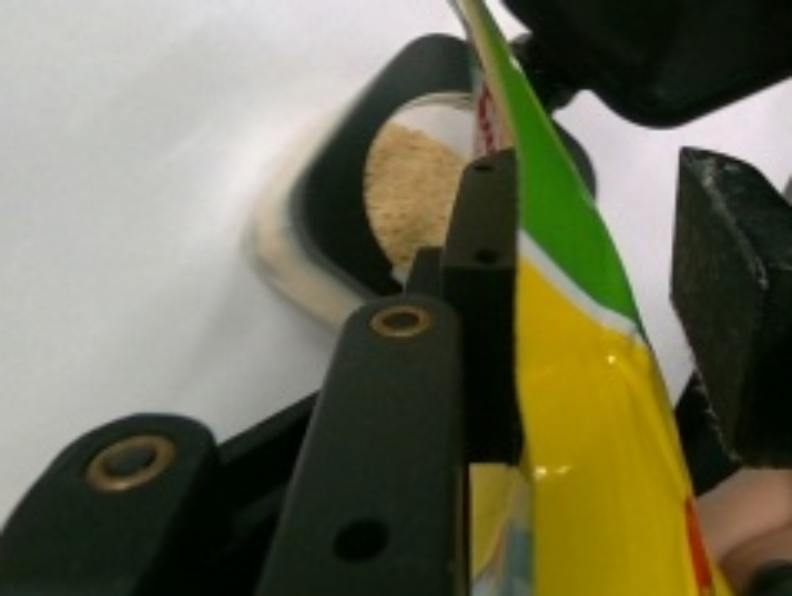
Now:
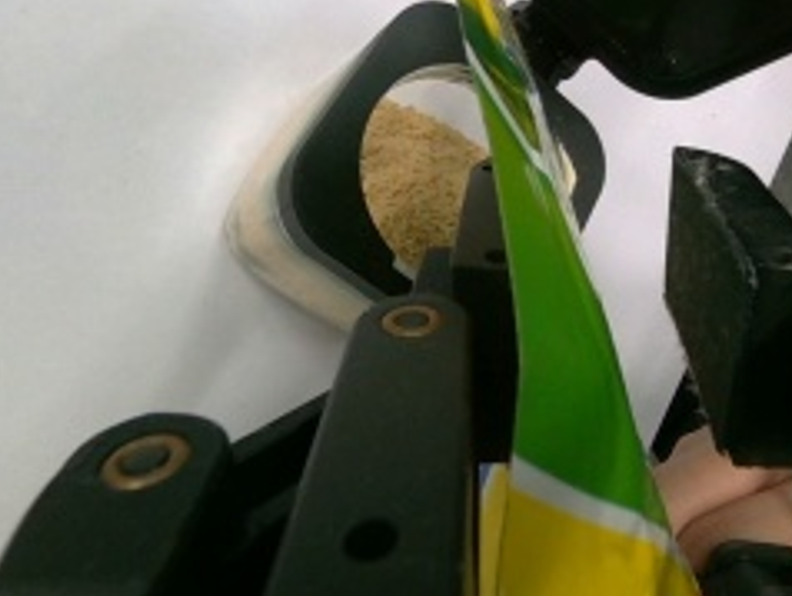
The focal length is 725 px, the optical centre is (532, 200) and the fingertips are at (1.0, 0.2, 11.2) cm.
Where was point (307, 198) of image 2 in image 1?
[317, 211]
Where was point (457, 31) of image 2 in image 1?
[463, 61]
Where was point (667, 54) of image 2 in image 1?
[655, 87]
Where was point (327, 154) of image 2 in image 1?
[338, 171]
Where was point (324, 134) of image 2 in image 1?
[335, 153]
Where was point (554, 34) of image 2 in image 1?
[551, 66]
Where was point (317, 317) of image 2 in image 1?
[326, 324]
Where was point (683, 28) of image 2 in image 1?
[670, 63]
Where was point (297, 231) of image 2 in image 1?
[307, 241]
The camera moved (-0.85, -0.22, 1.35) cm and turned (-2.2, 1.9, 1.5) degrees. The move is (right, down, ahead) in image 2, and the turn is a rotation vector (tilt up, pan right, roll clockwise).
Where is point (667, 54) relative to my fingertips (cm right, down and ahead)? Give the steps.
Match in image 1: (655, 87)
Lens distortion: small
Corrected for the turn = (655, 87) rotated by (2.2, -1.9, -1.5) degrees = (628, 56)
Disparity in x = 628 - 667 = -39 px
Pixels from centre = 628 - 532 = 96 px
Depth = (focal length · move right - pixels from centre · move ahead) / disparity = (725 · (-0.85) - 96 · 1.35) / (-39) = (-616.25 - 129.6) / (-39) = -745.85 / (-39) = 19.1 cm
Right of the camera = (x - centre x) · depth / focal length = (667 - 532) · 19.1 / 725 = 3.6 cm
Down from the camera = (y - centre y) · depth / focal length = (54 - 200) · 19.1 / 725 = -3.8 cm
From the fingertips = (right, down, depth) - fingertips = (3.6, -3.8, 19.1) - (1.0, 0.2, 11.2) = (2.6, -4.0, 7.9) cm
Between the fingers? no
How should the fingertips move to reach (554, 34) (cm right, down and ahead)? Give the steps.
Match in image 1: (551, 66)
Lens distortion: small
Corrected for the turn = (551, 66) rotated by (2.2, -1.9, -1.5) degrees = (523, 37)
Disparity in x = 523 - 554 = -31 px
Pixels from centre = 523 - 532 = -9 px
Depth = (focal length · move right - pixels from centre · move ahead) / disparity = (725 · (-0.85) - (-9) · 1.35) / (-31) = (-616.25 - (-12.15)) / (-31) = -604.1 / (-31) = 19.5 cm
Right of the camera = (x - centre x) · depth / focal length = (554 - 532) · 19.5 / 725 = 0.6 cm
Down from the camera = (y - centre y) · depth / focal length = (34 - 200) · 19.5 / 725 = -4.5 cm
From the fingertips = (right, down, depth) - fingertips = (0.6, -4.5, 19.5) - (1.0, 0.2, 11.2) = (-0.4, -4.7, 8.3) cm
Between the fingers? no
